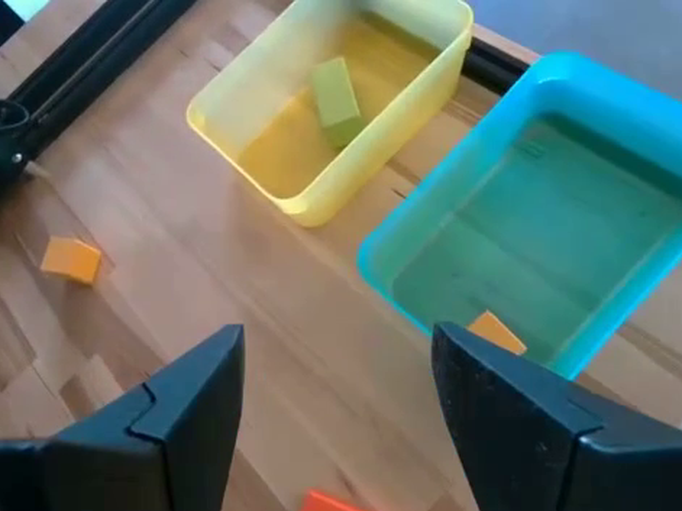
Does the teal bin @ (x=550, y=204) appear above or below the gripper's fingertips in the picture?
above
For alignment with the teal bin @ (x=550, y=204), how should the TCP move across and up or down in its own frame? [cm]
right by 17; down by 2
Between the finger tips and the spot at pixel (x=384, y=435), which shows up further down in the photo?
the spot at pixel (x=384, y=435)
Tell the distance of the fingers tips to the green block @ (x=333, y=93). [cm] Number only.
31
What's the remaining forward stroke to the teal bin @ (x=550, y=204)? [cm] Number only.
23
